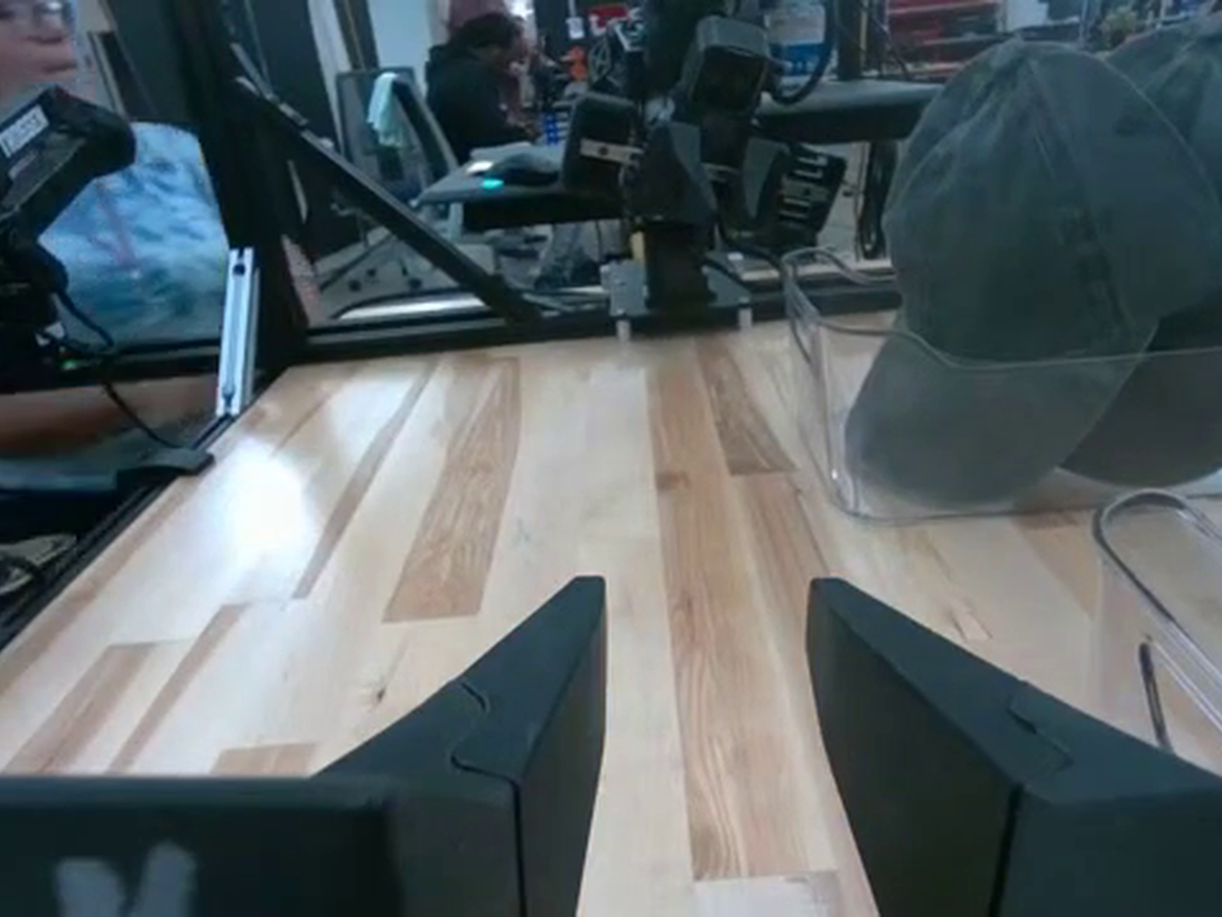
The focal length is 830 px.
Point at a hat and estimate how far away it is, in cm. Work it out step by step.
Pixel: (1047, 182)
Endpoints: (895, 185), (1115, 393)
Span in the image = sqrt((1115 - 895)^2 + (393 - 185)^2) = 303 px
True span: about 14.1 cm
Distance from the camera = focal length * true span / span in the image = 830 * 14.1 / 303 = 38.6 cm
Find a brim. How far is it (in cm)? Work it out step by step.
Pixel: (968, 429)
Endpoints: (850, 412), (1083, 437)
Span in the image = sqrt((1083 - 850)^2 + (437 - 412)^2) = 234 px
True span: about 11.1 cm
Distance from the camera = focal length * true span / span in the image = 830 * 11.1 / 234 = 39.4 cm
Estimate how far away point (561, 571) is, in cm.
41.3
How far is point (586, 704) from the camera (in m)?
0.084
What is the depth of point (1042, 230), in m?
0.355
